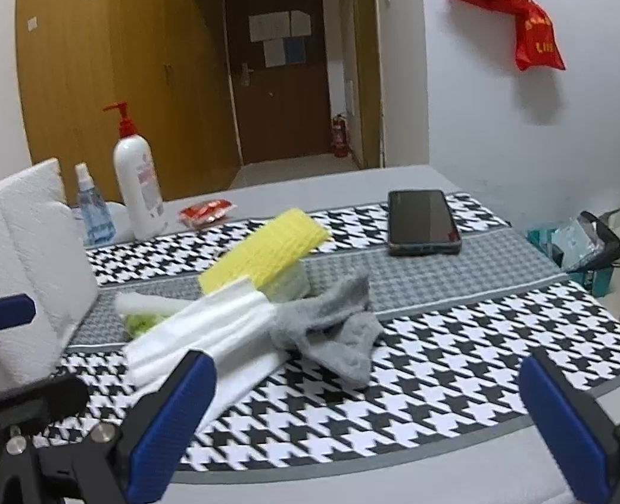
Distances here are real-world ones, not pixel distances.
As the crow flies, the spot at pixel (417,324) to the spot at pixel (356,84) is 9.4 ft.
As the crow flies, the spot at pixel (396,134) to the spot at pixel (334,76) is 7.1 ft.
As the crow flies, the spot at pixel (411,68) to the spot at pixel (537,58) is 1.8 ft.
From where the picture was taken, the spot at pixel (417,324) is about 0.9 ft away.
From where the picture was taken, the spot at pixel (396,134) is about 5.9 ft away.
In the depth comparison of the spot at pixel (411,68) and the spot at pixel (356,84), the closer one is the spot at pixel (411,68).
